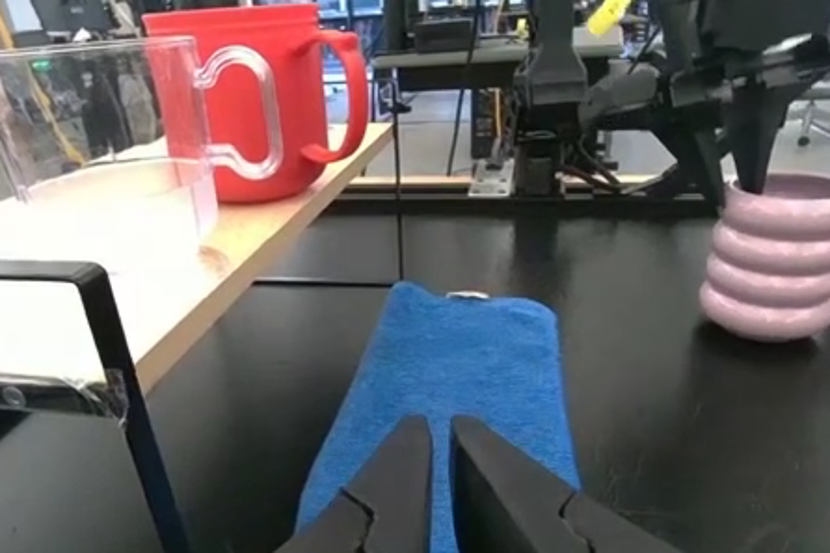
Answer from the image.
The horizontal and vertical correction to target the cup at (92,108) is 9.9 cm left and 6.0 cm up.
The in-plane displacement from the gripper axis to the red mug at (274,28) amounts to 6.3 cm left and 9.7 cm up.
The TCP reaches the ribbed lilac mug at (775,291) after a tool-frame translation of 25.5 cm right, 5.1 cm down and 29.9 cm forward.
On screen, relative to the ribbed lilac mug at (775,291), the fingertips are lower.
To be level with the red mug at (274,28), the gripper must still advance 21.9 cm.
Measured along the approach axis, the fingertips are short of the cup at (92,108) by 9.8 cm.
